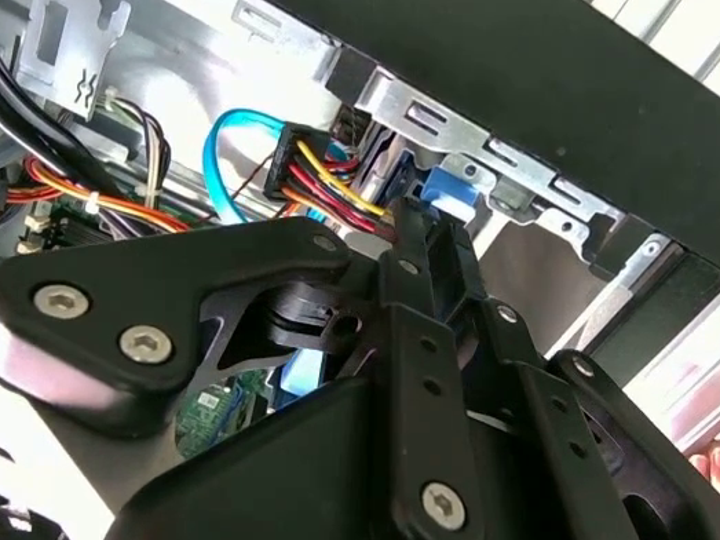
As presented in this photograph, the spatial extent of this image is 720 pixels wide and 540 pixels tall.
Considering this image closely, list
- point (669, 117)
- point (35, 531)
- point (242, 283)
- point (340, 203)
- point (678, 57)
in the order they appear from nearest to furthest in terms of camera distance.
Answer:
point (242, 283), point (669, 117), point (340, 203), point (678, 57), point (35, 531)

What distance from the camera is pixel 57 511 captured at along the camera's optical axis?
7.1 centimetres

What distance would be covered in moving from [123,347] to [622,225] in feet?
0.45

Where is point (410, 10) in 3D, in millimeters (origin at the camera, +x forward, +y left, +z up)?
(124, -12, 59)

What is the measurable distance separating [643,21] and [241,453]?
305 millimetres

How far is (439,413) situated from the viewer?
78mm

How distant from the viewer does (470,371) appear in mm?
117

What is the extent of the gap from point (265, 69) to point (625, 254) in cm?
21.6

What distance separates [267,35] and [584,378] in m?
0.11

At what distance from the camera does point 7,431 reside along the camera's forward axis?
74mm

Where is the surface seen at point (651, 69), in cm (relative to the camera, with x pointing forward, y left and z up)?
(12.7, -7.0, 4.8)

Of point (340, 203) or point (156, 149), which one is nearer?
point (340, 203)

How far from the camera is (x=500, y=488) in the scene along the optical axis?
80 mm

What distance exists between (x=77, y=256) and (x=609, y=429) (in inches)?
3.93

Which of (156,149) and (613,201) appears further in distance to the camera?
(156,149)

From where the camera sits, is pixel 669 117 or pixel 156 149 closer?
pixel 669 117

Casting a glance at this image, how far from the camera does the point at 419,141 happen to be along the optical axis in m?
0.14

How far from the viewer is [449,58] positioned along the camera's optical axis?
5.07 inches

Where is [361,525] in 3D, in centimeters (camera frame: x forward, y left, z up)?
(6.5, 0.0, -3.1)

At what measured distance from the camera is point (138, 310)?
0.08 meters

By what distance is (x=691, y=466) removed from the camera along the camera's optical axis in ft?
0.32

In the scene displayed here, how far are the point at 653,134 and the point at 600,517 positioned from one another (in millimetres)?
102

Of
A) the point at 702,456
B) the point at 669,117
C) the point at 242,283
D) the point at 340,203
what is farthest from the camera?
the point at 702,456
